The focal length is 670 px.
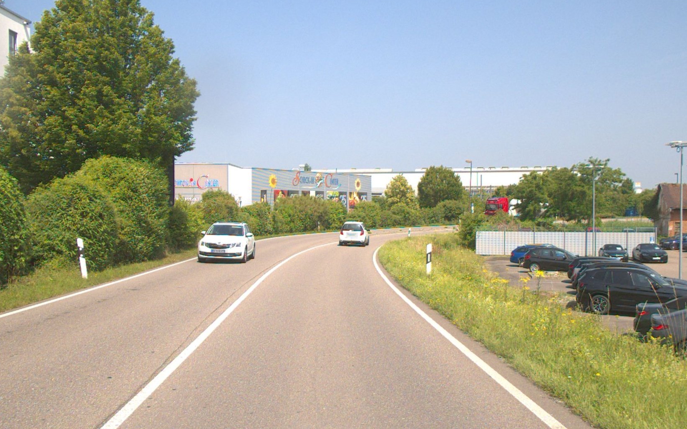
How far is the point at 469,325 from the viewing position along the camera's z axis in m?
10.1

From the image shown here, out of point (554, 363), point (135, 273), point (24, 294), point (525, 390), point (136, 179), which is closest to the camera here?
point (525, 390)

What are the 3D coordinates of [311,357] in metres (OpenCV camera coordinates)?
(-0.38, 1.62, 7.98)

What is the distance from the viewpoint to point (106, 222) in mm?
19060

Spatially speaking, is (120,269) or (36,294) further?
(120,269)

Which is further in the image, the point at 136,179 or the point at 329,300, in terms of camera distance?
the point at 136,179

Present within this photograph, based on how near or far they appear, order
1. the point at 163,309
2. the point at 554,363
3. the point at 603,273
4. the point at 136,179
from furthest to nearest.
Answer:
the point at 603,273
the point at 136,179
the point at 163,309
the point at 554,363

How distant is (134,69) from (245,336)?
1742 centimetres

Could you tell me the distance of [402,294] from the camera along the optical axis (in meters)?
15.3

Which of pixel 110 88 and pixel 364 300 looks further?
pixel 110 88

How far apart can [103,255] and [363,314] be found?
10.5m

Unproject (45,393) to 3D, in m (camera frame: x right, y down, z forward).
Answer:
(-2.70, 1.54, 6.01)

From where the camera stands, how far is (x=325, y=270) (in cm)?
2235

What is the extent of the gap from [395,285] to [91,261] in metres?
8.42

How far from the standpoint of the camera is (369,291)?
15828 millimetres

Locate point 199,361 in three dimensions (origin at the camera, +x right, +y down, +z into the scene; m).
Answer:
(-1.62, 1.58, 7.53)

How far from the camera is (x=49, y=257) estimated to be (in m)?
17.3

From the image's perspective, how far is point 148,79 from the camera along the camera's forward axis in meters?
25.1

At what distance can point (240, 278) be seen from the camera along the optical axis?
18.5m

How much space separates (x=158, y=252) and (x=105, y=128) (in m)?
4.75

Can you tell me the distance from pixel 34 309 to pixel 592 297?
20.8 m

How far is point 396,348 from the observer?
8528mm

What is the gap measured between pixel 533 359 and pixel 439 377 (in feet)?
3.83
